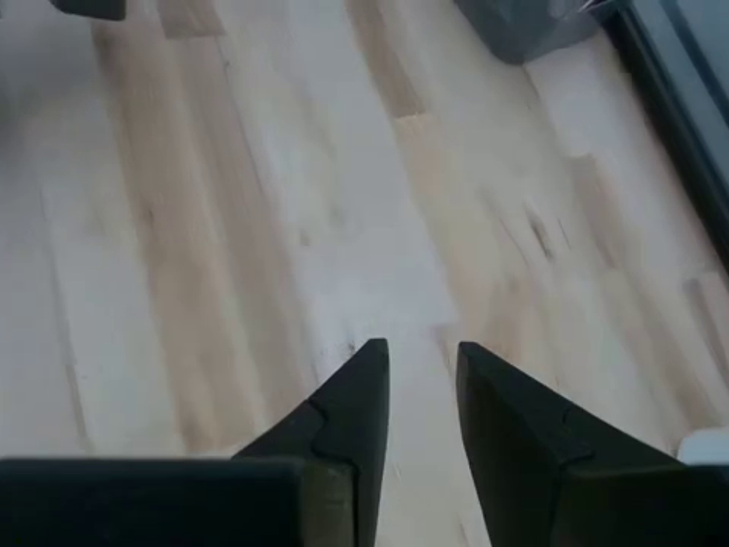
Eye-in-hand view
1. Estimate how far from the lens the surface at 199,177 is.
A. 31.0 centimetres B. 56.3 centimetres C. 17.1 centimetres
A
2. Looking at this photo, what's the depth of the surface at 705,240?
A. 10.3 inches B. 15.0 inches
B
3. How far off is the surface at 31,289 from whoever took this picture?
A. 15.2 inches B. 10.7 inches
B
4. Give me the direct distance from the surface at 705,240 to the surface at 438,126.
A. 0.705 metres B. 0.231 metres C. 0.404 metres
B
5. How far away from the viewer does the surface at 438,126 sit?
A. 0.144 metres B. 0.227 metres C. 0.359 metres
C
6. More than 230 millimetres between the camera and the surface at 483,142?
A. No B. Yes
B
